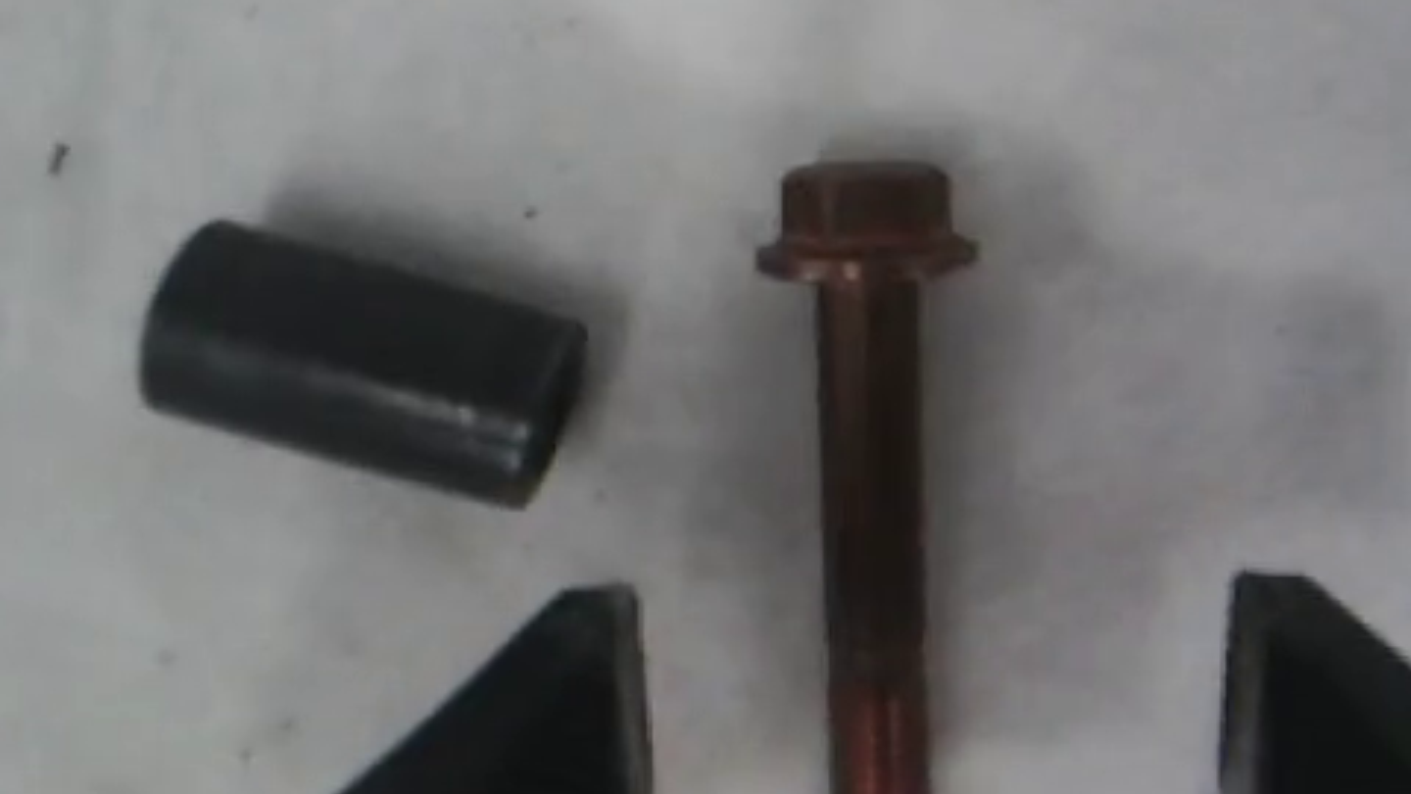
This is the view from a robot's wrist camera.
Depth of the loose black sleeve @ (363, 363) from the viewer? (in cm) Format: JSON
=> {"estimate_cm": 12.6}
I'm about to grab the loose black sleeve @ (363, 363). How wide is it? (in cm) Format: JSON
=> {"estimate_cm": 1.8}
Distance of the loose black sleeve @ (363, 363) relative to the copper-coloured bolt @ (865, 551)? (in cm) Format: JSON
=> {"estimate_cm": 4.7}
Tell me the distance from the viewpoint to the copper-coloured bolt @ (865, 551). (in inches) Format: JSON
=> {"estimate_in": 5.2}
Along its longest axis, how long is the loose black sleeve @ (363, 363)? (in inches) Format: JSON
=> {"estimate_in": 1.4}
